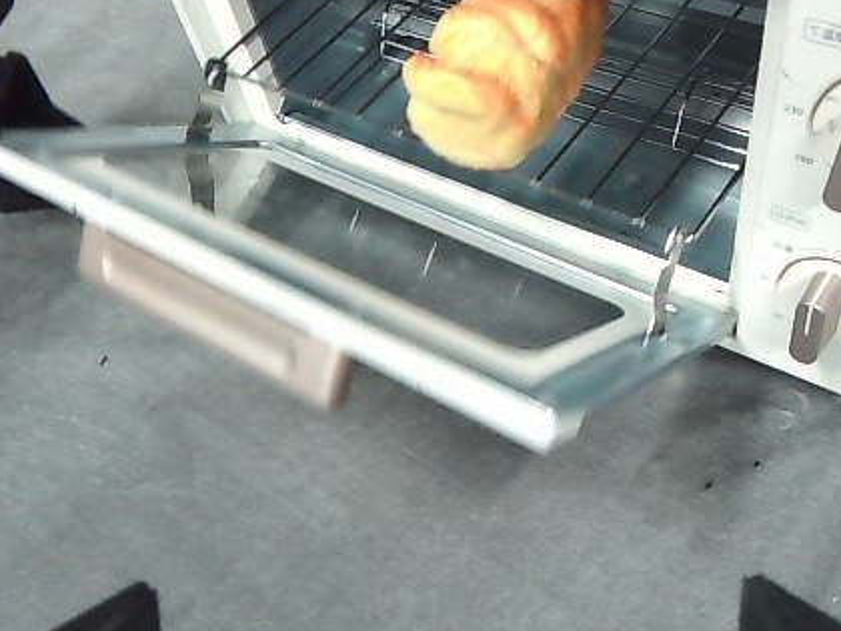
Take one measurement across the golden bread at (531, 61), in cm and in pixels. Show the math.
Physical span ~ 6.1 cm
Opposite edges: (457, 4), (576, 96)
Span in pixels = sqrt((576 - 457)**2 + (96 - 4)**2) = 150 px
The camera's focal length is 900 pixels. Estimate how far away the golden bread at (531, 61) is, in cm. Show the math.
Distance from the camera = focal length * physical span / span in pixels = 900 * 6.1 / 150 = 36.6 cm
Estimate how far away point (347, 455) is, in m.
0.41
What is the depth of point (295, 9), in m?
0.47
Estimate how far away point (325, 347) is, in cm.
30.4
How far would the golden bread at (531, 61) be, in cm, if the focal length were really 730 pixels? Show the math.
Distance from the camera = focal length * physical span / span in pixels = 730 * 6.1 / 150 = 29.7 cm
